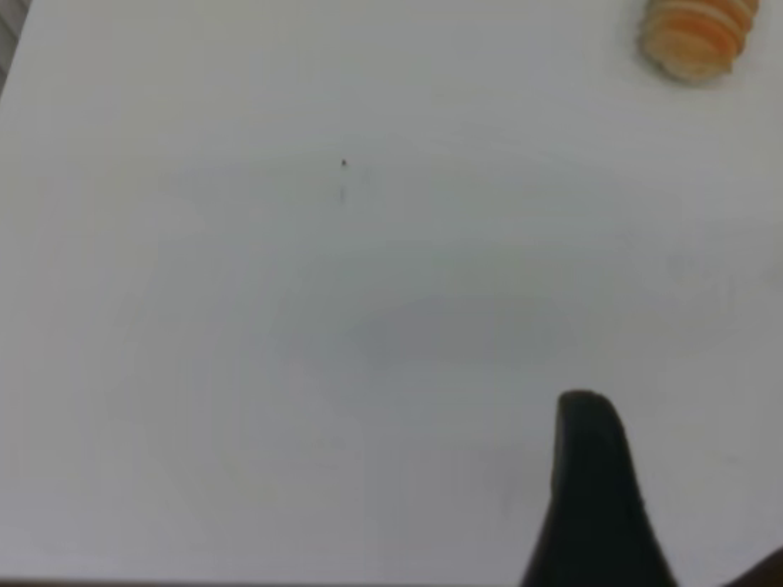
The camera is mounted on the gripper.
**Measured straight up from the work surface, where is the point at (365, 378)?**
0.0cm.

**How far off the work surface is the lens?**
43.3cm.

